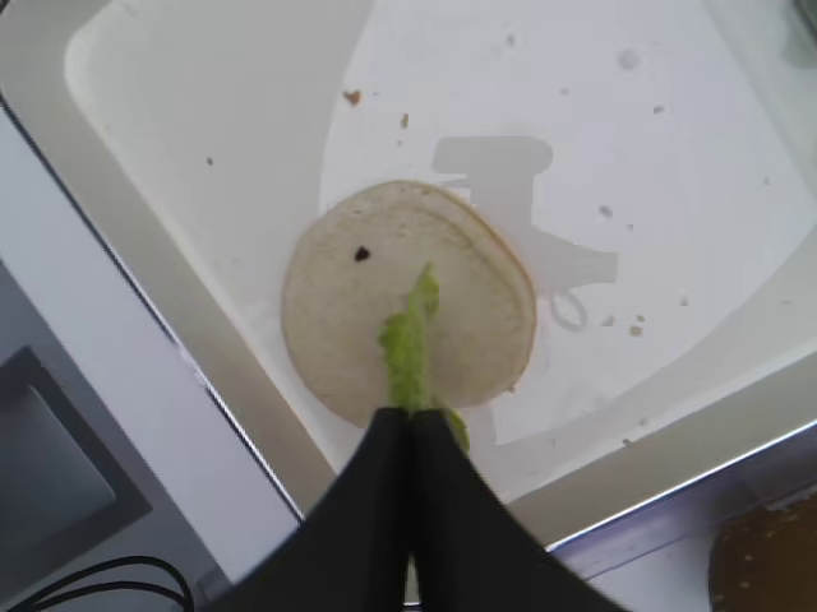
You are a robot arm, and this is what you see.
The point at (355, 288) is 1.7 cm above the table.
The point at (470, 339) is 1.6 cm above the table.
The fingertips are 11.5 cm off the table.
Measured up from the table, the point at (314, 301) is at 1.7 cm.
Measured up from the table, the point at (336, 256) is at 1.7 cm.
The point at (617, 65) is 0.0 cm above the table.
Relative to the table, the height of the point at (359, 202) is 1.6 cm.
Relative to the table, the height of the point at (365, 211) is 1.6 cm.
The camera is 22.4 cm above the table.
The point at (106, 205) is 1.8 cm above the table.
